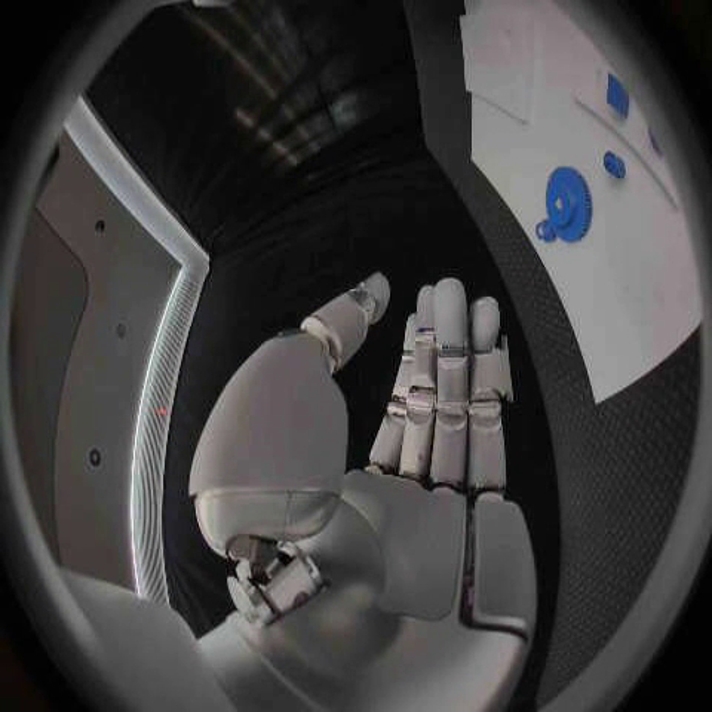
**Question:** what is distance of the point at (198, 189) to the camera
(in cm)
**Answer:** 87.8 centimetres.

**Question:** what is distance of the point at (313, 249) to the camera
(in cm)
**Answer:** 91.6 centimetres.

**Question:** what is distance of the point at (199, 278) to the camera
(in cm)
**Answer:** 115.7 centimetres.

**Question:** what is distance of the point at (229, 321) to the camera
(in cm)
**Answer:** 98.0 centimetres.

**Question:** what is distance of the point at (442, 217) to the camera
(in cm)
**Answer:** 73.7 centimetres.

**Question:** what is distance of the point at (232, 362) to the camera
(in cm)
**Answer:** 88.8 centimetres.

